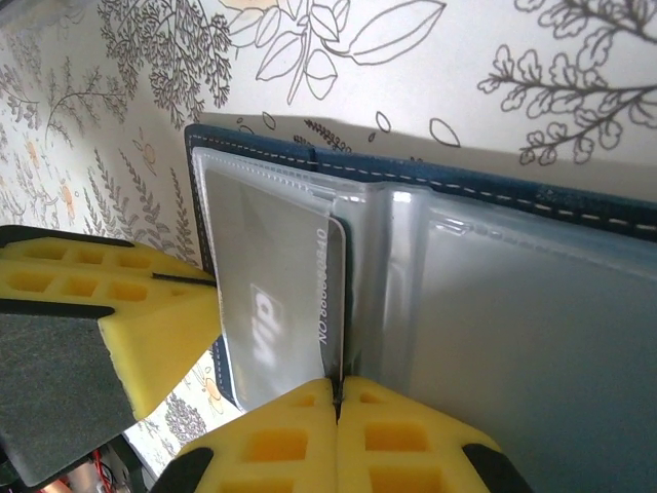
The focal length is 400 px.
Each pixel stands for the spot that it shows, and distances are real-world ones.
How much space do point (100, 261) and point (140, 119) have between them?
0.181 feet

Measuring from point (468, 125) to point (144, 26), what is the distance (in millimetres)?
114

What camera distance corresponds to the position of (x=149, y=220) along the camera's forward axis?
0.166 metres

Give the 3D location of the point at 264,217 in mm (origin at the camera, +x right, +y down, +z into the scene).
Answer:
(-16, -7, 96)

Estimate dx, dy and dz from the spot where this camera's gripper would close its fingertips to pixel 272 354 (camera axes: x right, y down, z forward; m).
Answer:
(-0.018, -0.005, 0.019)

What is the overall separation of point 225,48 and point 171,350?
0.084m

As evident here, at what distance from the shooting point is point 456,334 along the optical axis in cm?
7.3

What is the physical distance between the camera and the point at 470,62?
0.064 meters

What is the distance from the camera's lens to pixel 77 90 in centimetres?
18.0

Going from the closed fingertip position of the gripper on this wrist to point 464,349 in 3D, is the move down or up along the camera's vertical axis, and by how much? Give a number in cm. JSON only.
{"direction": "up", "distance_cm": 1.7}

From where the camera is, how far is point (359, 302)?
84 mm

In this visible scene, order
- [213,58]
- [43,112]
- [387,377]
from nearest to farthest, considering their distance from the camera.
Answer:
[387,377], [213,58], [43,112]

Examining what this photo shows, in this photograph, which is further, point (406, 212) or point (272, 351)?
point (272, 351)

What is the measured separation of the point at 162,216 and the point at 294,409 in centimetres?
10.9

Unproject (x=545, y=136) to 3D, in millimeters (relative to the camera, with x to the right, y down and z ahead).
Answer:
(32, -17, 60)

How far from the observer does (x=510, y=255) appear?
62 millimetres

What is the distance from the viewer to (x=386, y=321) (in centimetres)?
8.3

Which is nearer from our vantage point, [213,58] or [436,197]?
[436,197]

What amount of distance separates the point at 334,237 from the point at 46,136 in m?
0.233

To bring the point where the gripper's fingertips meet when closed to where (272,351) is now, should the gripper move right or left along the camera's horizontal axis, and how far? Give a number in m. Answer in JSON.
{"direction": "left", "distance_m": 0.018}

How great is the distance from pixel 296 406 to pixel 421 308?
3.0 centimetres

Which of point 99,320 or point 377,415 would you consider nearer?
point 377,415

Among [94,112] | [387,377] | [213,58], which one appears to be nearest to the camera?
[387,377]

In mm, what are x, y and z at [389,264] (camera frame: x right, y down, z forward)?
(11, 4, 78)

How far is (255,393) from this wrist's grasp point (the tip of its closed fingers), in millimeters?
46

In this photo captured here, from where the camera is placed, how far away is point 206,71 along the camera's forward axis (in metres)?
0.112

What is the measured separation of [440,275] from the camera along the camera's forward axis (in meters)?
0.071
